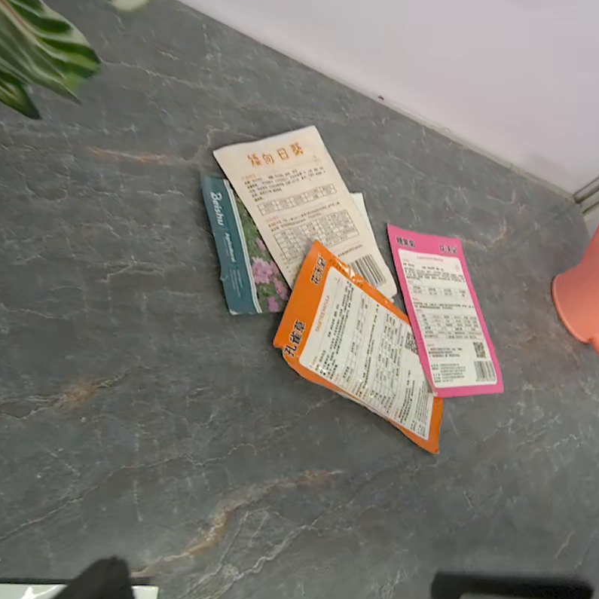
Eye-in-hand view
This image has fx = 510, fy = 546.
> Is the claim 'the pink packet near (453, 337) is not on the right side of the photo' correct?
no
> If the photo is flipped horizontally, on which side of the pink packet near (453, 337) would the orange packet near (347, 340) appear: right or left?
right
